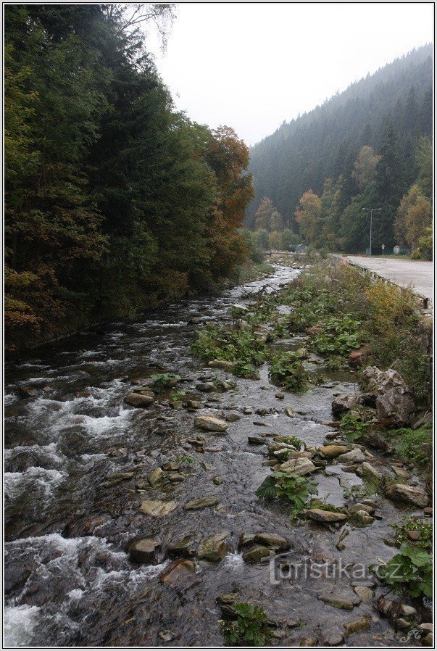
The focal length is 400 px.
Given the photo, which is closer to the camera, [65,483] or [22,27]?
[65,483]

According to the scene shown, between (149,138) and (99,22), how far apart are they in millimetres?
4201

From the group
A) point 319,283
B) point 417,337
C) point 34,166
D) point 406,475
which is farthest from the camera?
point 319,283

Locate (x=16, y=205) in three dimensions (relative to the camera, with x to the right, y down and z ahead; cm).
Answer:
(-558, -331, 1091)

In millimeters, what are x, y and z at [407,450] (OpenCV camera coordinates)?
(2980, 1969, 6234)

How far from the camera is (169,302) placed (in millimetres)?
24172

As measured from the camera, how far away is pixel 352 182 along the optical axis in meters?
74.3

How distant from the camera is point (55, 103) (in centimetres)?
1127

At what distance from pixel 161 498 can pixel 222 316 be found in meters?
14.2

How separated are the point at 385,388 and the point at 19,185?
10.7 m

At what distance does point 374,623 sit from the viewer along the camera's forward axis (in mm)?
3430

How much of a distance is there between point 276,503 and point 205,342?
800cm

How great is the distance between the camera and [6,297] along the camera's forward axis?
32.2 feet

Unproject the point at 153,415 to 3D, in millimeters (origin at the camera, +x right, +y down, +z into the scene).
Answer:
(-1335, 1847, 8102)

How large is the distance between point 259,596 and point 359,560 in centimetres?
117

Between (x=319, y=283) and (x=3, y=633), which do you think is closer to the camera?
(x=3, y=633)

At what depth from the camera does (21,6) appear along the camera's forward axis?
11.0m

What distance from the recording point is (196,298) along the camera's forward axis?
2700cm

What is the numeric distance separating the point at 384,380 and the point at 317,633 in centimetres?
514

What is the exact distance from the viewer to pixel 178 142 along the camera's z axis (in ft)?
70.9

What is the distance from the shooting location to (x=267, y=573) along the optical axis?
161 inches

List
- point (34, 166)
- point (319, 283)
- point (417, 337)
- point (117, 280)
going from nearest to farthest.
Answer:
point (417, 337)
point (34, 166)
point (117, 280)
point (319, 283)

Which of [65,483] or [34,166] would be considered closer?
[65,483]
